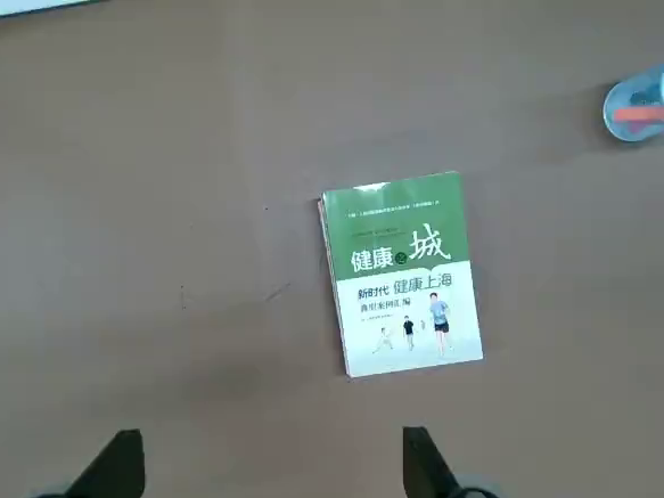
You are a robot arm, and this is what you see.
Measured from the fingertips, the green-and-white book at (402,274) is 42.9cm away.
